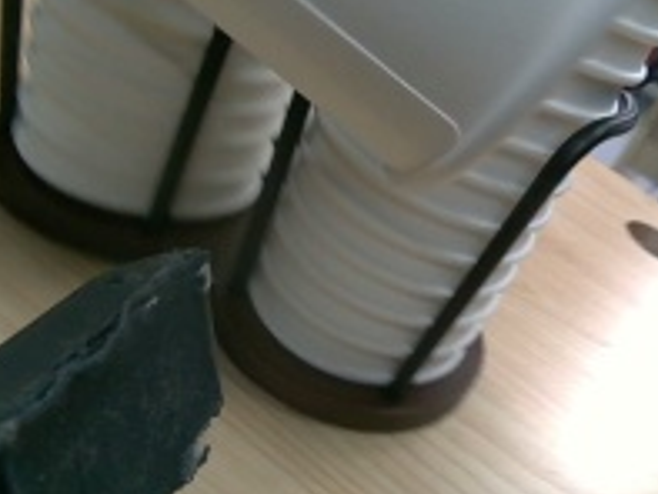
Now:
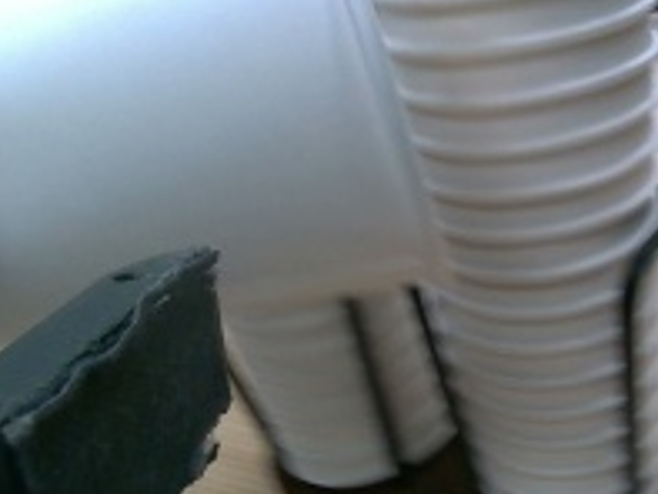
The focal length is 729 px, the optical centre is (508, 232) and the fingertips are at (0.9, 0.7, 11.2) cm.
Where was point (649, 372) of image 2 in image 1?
[493, 284]
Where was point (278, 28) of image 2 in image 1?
out of view
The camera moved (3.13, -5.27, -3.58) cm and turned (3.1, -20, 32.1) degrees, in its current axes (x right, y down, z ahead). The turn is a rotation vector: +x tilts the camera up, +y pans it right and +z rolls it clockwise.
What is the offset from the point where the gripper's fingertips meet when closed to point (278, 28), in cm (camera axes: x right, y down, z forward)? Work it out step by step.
Same point in image 1: out of view, so can't triangulate
Estimated depth ≈ 10.8 cm
Right of the camera = (x - centre x) * depth / focal length = (278 - 508) * 10.8 / 729 = -3.4 cm
Down from the camera = (y - centre y) * depth / focal length = (28 - 232) * 10.8 / 729 = -3.0 cm
From the fingertips = (right, down, depth) - fingertips = (-3.4, -3.0, 10.8) - (0.9, 0.7, 11.2) = (-4.3, -3.7, -0.4) cm
Between the fingers? no
